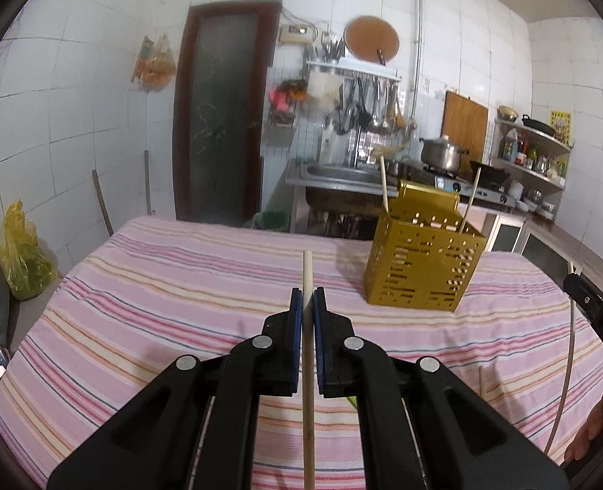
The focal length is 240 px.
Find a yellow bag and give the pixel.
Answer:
(21, 257)

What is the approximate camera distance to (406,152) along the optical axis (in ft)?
4.73

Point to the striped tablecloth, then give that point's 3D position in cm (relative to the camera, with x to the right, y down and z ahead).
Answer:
(169,292), at (-18.2, 6.7, 29.7)

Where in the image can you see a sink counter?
(338, 174)

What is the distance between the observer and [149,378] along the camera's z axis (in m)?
0.18

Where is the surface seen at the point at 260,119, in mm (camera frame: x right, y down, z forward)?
(-267, -794, 1386)

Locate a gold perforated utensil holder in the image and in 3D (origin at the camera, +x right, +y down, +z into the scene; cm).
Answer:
(423, 261), at (16.1, 2.3, 29.5)

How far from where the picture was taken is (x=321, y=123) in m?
1.38

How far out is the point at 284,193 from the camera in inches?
62.84

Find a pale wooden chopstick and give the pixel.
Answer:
[308, 273]

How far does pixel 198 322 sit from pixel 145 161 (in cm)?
168.2

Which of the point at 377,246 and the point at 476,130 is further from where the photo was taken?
the point at 476,130

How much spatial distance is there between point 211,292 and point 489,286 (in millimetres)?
497

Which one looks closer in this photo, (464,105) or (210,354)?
(210,354)

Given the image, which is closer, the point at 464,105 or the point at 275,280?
the point at 275,280

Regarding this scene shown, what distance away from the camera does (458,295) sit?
31.3 cm

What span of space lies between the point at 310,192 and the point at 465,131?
1313 mm

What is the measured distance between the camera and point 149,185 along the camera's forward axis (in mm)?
1527

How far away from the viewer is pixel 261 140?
1.45m

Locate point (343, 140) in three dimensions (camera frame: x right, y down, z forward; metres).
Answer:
(0.256, -0.636, 1.375)

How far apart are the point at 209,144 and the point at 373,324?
157.1 centimetres

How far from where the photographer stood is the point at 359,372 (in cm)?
6.2
